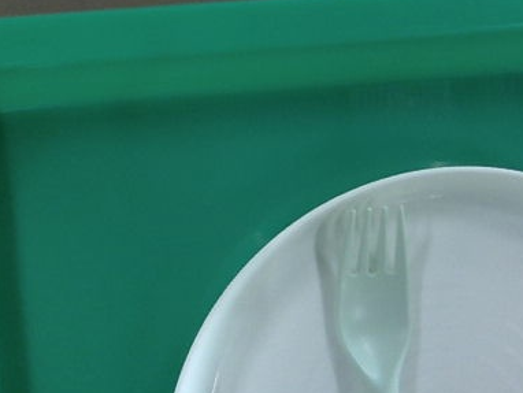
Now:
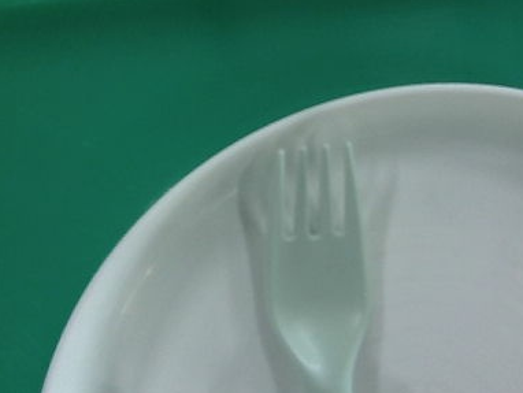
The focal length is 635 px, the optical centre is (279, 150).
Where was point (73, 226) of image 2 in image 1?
[194, 260]
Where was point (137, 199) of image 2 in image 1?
[242, 241]
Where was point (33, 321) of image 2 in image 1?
[160, 331]
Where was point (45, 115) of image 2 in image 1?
[179, 177]
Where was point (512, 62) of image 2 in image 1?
[518, 148]
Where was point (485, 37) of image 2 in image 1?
[498, 129]
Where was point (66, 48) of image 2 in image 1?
[197, 129]
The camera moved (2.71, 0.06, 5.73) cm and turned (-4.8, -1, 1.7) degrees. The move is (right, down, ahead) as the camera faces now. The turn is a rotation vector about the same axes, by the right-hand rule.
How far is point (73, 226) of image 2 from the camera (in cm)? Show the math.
Same point in image 1: (194, 260)
Lens distortion: small
Without the rotation = (194, 260) rotated by (4.8, 1, -1.7) degrees = (209, 208)
Parallax in x = 209 − 73 = 136 px
Pixels from centre = 209 − 279 = -70 px
Depth = (focal length × move right − pixels from centre × move ahead) ÷ parallax = (635 × 2.71 − (-70) × 5.73) ÷ 136 = (1720.85 − (-401.1)) ÷ 136 = 2121.95 ÷ 136 = 15.6 cm
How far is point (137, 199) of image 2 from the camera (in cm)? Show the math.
Same point in image 1: (242, 241)
Lens distortion: small
Without the rotation = (242, 241) rotated by (4.8, 1, -1.7) degrees = (255, 188)
Parallax in x = 255 − 137 = 118 px
Pixels from centre = 255 − 279 = -24 px
Depth = (focal length × move right − pixels from centre × move ahead) ÷ parallax = (635 × 2.71 − (-24) × 5.73) ÷ 118 = (1720.85 − (-137.52)) ÷ 118 = 1858.37 ÷ 118 = 15.7 cm
